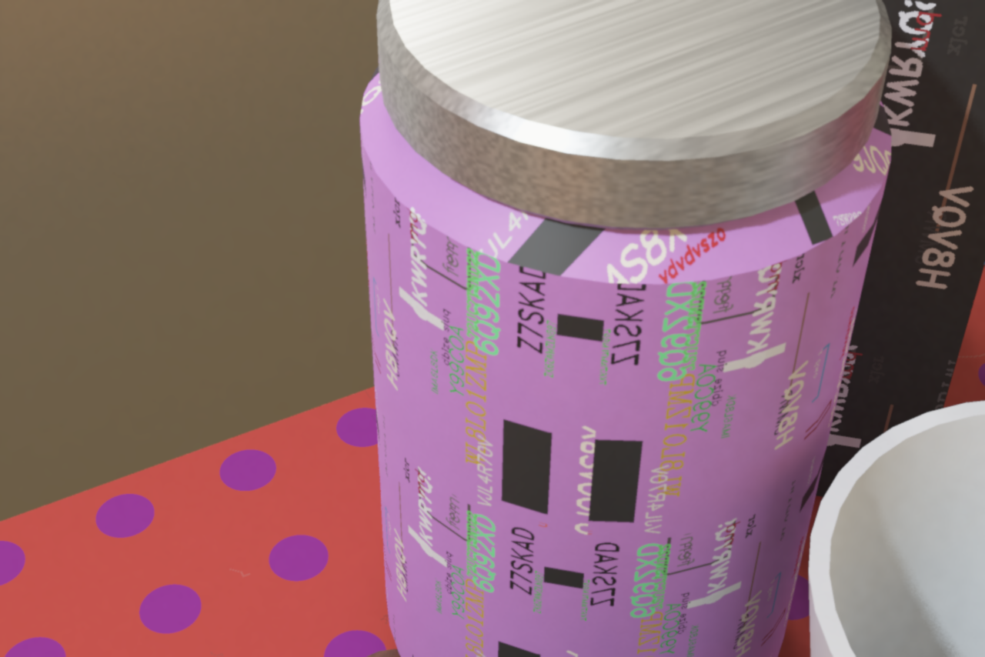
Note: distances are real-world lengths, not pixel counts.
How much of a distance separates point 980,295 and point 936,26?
0.485ft

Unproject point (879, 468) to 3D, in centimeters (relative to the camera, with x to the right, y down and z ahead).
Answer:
(6.2, 2.3, 25.0)

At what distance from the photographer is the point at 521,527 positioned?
24.7cm

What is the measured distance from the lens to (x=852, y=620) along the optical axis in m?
0.26

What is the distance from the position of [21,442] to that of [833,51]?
23.56 inches

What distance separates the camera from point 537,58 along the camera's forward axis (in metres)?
0.21

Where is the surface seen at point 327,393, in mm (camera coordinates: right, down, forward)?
(-87, 34, 824)

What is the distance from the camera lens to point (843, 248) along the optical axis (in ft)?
0.73

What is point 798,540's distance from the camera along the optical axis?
0.28 meters

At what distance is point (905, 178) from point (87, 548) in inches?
7.25

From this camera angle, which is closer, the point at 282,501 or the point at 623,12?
the point at 623,12

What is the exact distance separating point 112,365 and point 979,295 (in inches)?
18.06

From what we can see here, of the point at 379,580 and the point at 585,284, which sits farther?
the point at 379,580

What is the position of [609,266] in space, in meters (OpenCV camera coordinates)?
(0.016, -0.008, 0.209)

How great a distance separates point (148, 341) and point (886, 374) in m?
0.49

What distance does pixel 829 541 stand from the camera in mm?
235

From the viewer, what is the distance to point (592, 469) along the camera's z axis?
23.4cm

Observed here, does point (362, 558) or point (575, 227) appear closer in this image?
point (575, 227)

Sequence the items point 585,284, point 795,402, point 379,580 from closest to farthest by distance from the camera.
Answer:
point 585,284 < point 795,402 < point 379,580

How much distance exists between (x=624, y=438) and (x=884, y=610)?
0.07 meters

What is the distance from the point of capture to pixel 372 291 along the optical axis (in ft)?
0.82

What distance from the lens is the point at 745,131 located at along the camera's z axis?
20.1cm

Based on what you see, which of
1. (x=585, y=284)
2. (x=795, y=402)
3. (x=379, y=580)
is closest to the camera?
(x=585, y=284)
